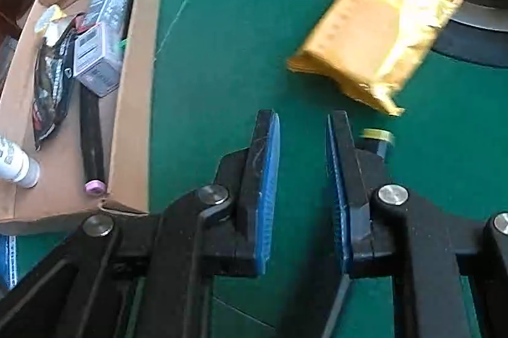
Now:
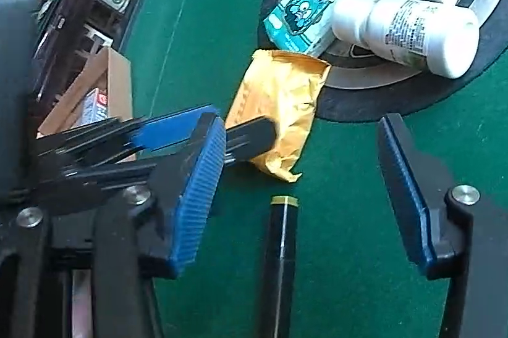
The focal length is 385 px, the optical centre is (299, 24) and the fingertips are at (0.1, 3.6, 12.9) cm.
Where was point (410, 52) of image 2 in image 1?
out of view
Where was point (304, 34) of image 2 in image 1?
out of view
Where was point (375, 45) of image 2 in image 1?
out of view
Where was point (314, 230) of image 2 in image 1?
[415, 174]
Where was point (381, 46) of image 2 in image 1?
out of view
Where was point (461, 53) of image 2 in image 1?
out of view
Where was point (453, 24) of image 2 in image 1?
out of view
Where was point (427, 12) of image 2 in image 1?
out of view
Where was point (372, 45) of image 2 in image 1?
out of view
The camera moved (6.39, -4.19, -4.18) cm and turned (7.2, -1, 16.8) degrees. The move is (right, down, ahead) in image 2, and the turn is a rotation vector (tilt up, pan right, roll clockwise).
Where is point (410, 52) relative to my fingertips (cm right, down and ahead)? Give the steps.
In image 1: out of view, so can't triangulate
Estimated depth: about 17.8 cm
Right of the camera: about 5.3 cm
Down from the camera: about 1.3 cm
Offset = (right, down, depth) - fingertips = (5.3, 1.3, 17.8) - (0.1, 3.6, 12.9) = (5.2, -2.3, 4.9) cm
Would closing now pinch that exact spot? no
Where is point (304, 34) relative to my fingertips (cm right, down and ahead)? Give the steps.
In image 1: out of view, so can't triangulate
Estimated depth: about 25.0 cm
Right of the camera = (x - centre x) * depth / focal length = (304 - 299) * 25.0 / 385 = 0.3 cm
Down from the camera = (y - centre y) * depth / focal length = (34 - 24) * 25.0 / 385 = 0.6 cm
Offset = (right, down, depth) - fingertips = (0.3, 0.6, 25.0) - (0.1, 3.6, 12.9) = (0.2, -3.0, 12.1) cm
Would closing now pinch that exact spot? no
